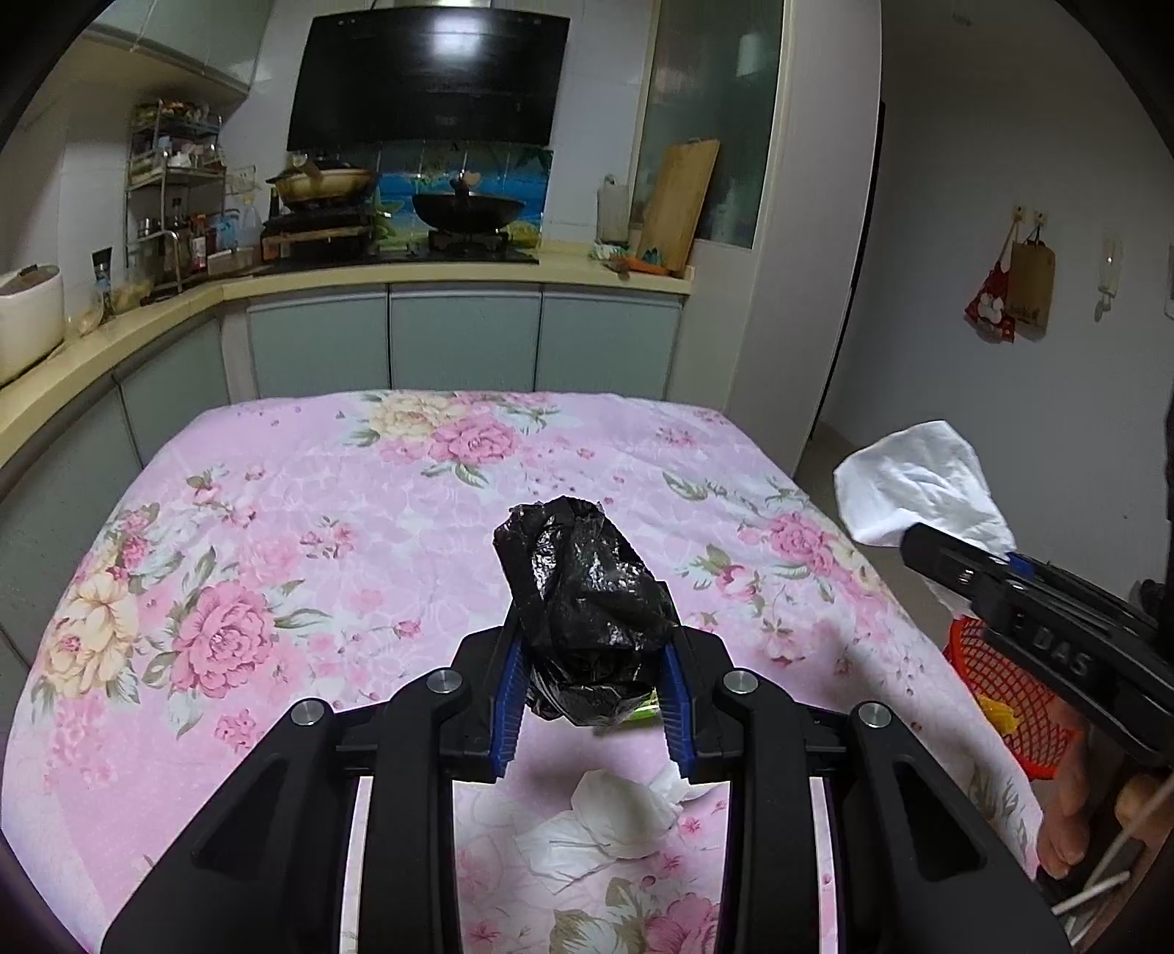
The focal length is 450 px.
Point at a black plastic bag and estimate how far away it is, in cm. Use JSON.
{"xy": [596, 617], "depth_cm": 9.1}
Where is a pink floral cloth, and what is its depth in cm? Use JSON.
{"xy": [291, 551], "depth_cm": 25.0}
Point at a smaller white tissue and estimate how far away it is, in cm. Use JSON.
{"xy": [919, 475], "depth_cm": 14.5}
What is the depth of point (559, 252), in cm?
139.4
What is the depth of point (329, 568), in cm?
24.8
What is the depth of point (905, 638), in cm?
24.5
